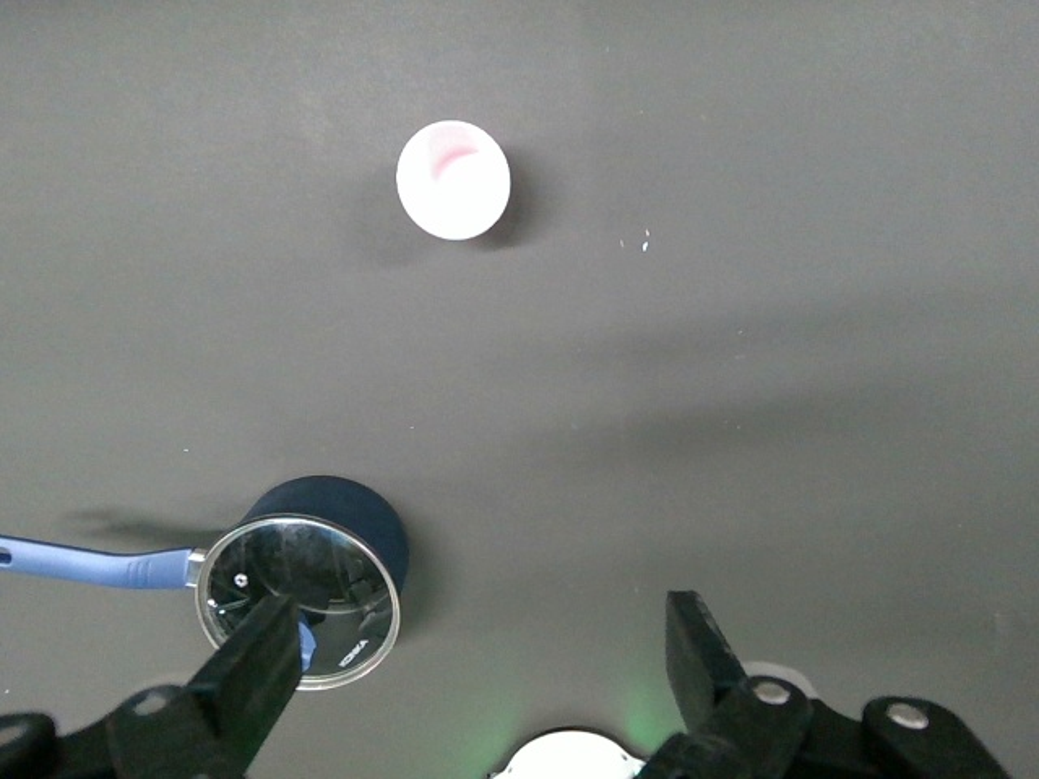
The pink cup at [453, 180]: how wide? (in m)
approximately 0.076 metres
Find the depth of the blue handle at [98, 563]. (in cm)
approximately 53.0 centimetres
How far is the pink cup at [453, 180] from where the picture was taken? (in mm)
approximately 466 millimetres
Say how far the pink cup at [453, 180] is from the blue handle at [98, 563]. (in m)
approximately 0.438 metres
